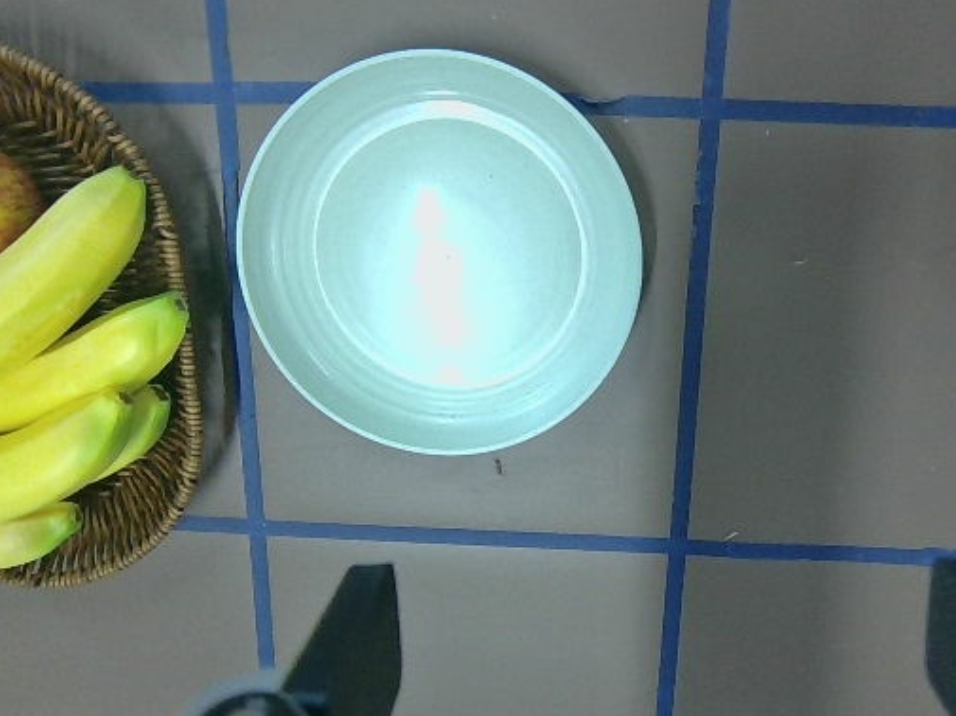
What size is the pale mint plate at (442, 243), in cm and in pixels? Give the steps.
True size: about 19.8 cm
Edges: (439, 50), (439, 453)
Size in the image = 453 - 50 = 403 px
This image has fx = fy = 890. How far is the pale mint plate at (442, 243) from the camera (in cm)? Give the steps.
Depth = focal length * true size / size in the image = 890 * 19.8 / 403 = 43.7 cm
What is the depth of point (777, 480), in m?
0.486
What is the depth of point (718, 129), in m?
0.431
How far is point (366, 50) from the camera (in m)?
0.426
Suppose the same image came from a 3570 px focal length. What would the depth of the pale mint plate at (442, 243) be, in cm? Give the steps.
Depth = focal length * true size / size in the image = 3570 * 19.8 / 403 = 175.4 cm
